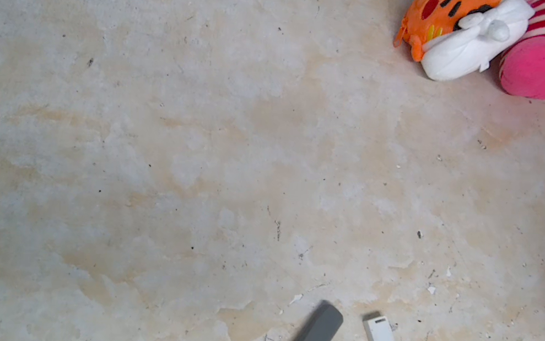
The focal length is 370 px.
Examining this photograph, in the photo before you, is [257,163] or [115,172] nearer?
[115,172]

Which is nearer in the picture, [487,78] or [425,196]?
[425,196]

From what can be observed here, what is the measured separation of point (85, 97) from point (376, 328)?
300mm

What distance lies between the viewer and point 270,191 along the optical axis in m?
0.320

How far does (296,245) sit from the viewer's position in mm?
305

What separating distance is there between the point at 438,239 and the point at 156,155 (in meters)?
0.257

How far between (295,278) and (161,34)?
9.57 inches

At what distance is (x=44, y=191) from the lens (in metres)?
0.273

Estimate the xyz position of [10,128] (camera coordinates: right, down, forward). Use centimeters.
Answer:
(-21.1, -3.1, 28.8)

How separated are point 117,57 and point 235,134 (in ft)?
0.407

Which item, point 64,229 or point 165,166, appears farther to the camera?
point 165,166

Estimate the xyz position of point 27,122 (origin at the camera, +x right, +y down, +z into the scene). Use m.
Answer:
(-0.199, -0.035, 0.293)

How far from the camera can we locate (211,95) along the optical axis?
13.59 inches

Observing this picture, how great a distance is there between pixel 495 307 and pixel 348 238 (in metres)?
0.142

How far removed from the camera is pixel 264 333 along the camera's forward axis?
270mm

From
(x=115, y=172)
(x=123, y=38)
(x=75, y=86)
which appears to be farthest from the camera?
(x=123, y=38)

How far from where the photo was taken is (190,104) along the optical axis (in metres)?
0.336

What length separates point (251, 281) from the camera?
0.931 ft

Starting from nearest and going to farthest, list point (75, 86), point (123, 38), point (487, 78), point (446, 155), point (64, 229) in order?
point (64, 229) → point (75, 86) → point (123, 38) → point (446, 155) → point (487, 78)

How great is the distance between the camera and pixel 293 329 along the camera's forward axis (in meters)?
0.277

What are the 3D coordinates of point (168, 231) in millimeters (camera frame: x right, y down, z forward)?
(-83, 46, 284)

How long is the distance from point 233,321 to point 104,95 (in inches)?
8.25

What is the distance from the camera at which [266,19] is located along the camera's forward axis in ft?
1.304
